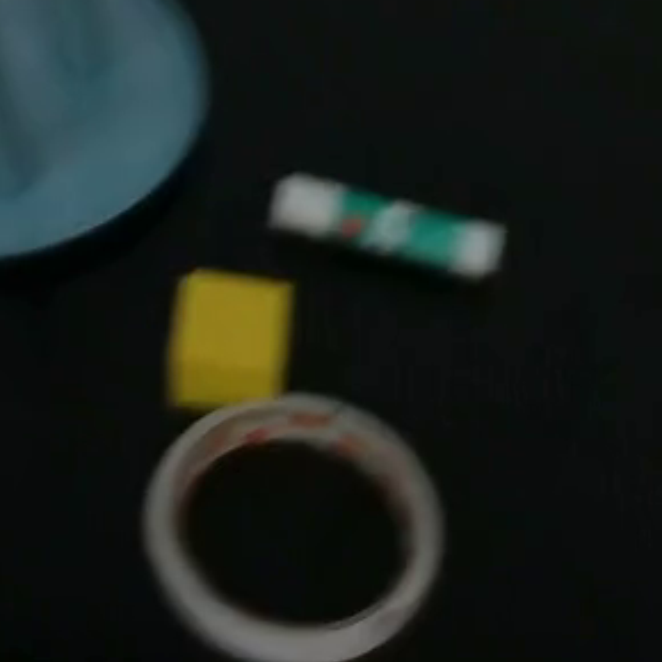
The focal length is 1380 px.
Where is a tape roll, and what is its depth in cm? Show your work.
Location: (325, 425)
Opposite edges: (151, 562), (438, 505)
Size in pixels = sqrt((438 - 151)^2 + (562 - 505)^2) = 293 px
True size: about 9.6 cm
Distance = focal length * true size / size in pixels = 1380 * 9.6 / 293 = 45.2 cm
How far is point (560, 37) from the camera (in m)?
0.615
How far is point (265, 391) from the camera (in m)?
0.477
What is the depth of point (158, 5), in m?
0.583
